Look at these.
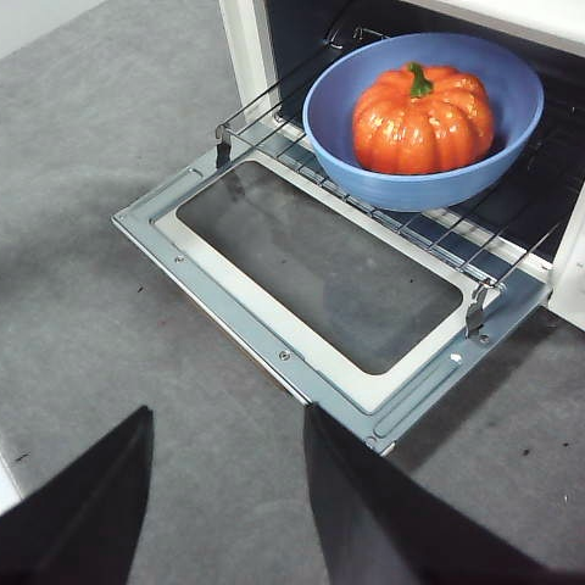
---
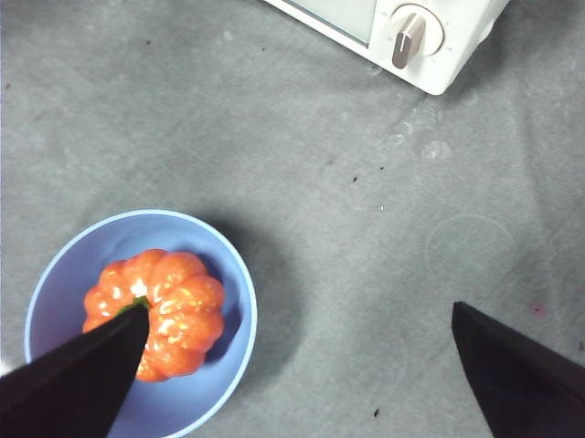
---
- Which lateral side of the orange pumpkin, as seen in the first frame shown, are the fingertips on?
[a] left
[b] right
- a
